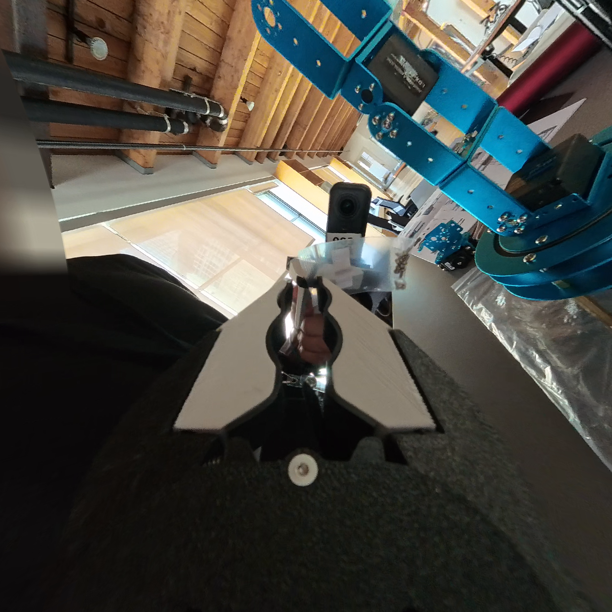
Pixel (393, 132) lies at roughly 14.9 centimeters from the camera.
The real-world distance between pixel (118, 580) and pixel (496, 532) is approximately 6.1 centimeters.
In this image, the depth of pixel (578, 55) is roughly 41.4 centimeters.
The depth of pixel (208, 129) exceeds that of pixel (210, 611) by 330.4 centimeters.
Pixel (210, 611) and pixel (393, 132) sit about 19.4 centimeters from each other.
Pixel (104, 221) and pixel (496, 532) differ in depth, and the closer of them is pixel (496, 532).
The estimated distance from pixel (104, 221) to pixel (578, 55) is 254.8 centimeters.
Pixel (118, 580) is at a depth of 3.9 centimeters.
